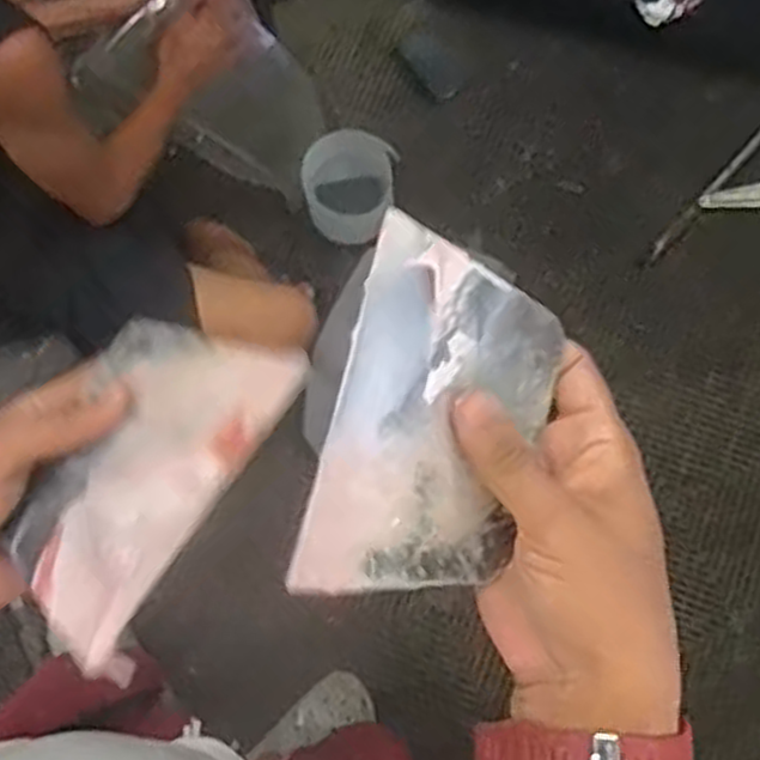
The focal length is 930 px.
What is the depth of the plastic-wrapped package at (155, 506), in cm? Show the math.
Edges: (276, 352), (84, 675)
True size ≈ 16.1 cm
Apparent size = √((276 - 84)² + (675 - 352)²) = 376 px
Distance = focal length · true size / apparent size = 930 · 16.1 / 376 = 39.8 cm
